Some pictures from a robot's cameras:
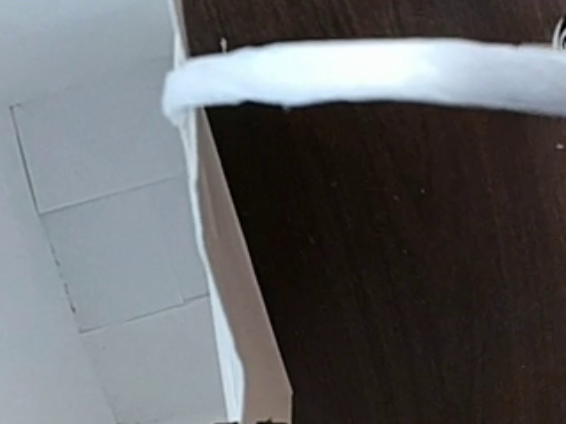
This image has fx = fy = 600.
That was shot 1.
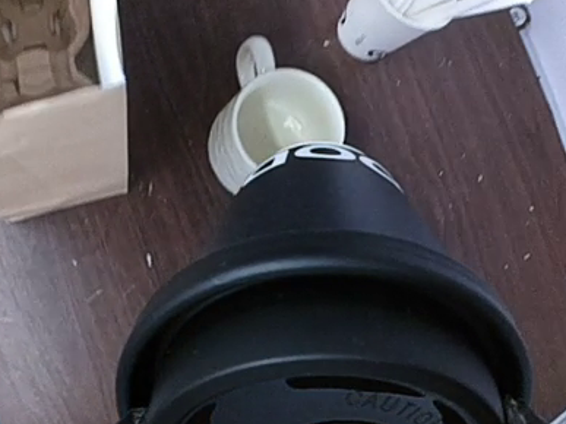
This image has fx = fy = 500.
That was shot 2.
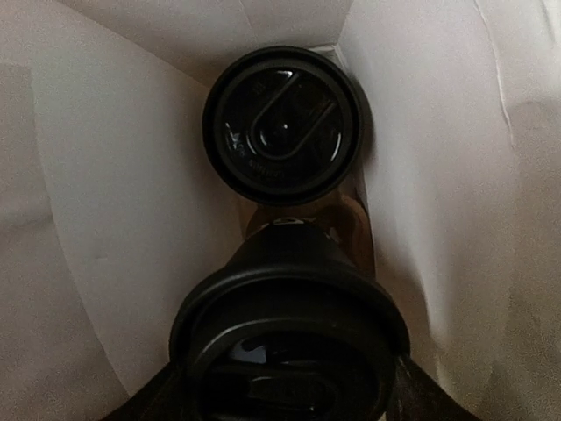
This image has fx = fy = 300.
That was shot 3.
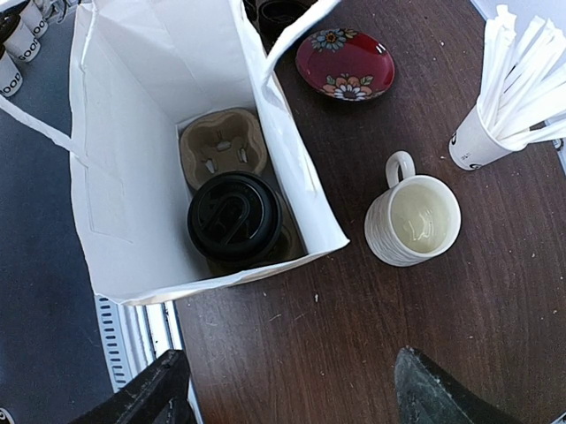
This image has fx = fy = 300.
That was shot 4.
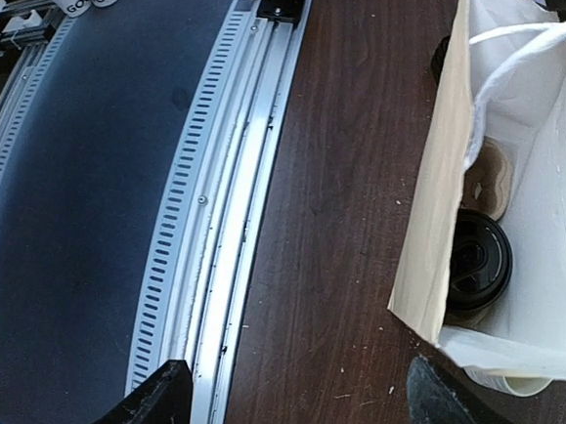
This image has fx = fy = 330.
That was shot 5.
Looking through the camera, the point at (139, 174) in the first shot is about 0.330 metres away.
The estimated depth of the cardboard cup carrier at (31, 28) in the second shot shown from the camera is 0.388 metres.
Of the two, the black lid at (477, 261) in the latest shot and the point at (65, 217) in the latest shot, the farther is the point at (65, 217) in the latest shot.
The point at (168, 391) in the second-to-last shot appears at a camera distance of 0.073 metres.
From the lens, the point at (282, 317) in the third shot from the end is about 0.076 metres away.
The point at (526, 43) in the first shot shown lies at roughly 0.373 metres from the camera.
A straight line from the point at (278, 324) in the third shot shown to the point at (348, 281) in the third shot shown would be 0.025 metres long.
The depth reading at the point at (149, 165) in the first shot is 0.331 metres.
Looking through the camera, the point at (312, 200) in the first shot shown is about 0.361 metres away.
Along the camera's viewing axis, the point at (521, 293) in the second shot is 0.524 metres out.
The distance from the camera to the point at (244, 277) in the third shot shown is 0.085 metres.
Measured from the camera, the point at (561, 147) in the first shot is 0.380 metres away.
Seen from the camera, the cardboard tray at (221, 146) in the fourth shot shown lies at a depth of 0.405 metres.
